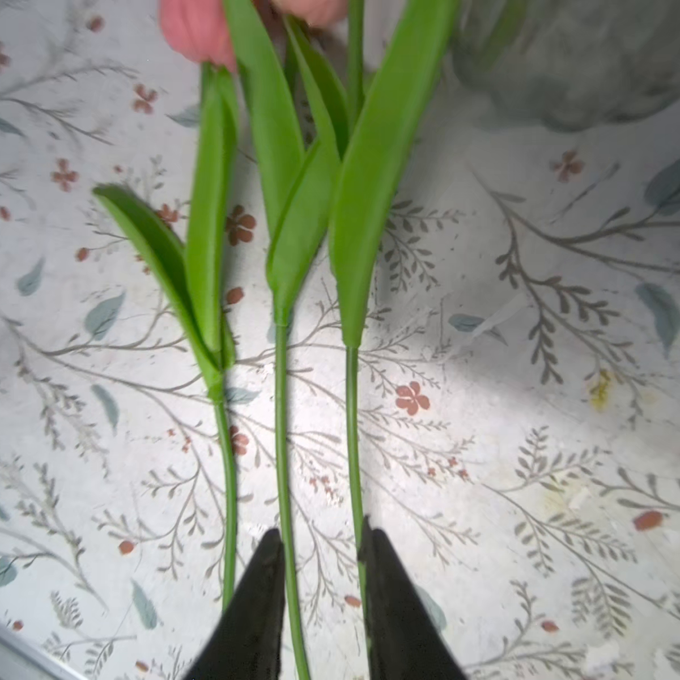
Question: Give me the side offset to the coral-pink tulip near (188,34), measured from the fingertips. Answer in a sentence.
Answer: It comes to 4.9 cm left.

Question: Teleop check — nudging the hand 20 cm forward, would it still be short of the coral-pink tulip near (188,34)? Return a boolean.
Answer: False

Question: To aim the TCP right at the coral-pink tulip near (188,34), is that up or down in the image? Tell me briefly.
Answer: Up.

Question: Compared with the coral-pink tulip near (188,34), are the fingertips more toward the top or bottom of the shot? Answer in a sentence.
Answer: The fingertips are nearer the bottom of the shot than the coral-pink tulip near (188,34).

